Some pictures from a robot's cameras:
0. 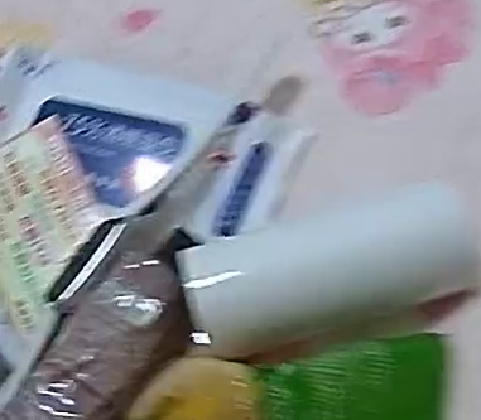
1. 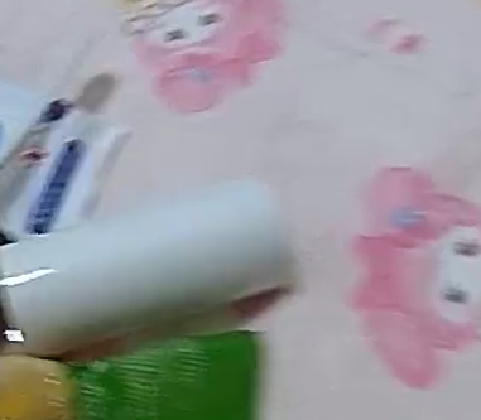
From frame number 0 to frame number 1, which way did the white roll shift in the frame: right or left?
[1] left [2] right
1
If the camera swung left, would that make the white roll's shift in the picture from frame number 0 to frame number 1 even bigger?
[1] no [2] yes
1
